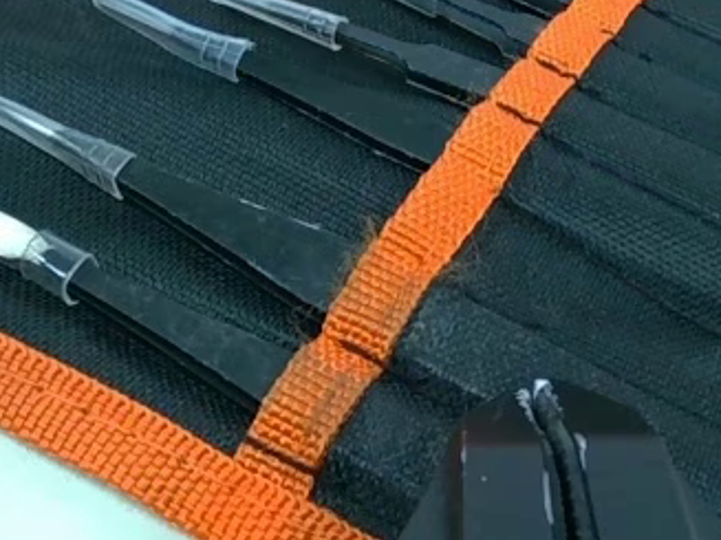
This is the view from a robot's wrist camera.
From the look of it, the point at (206, 128) is 13 cm from the camera.
In camera coordinates, the point at (642, 430) has a depth of 8 cm.
The point at (23, 208) sits 12 cm from the camera.
Between the point at (334, 437) and the point at (598, 508), the greater distance from the camera belongs to the point at (334, 437).
The point at (287, 243) appears at a camera distance of 12 cm.
In the real scene, the point at (598, 508) and the point at (23, 208) are separated by 9 cm, point to point.
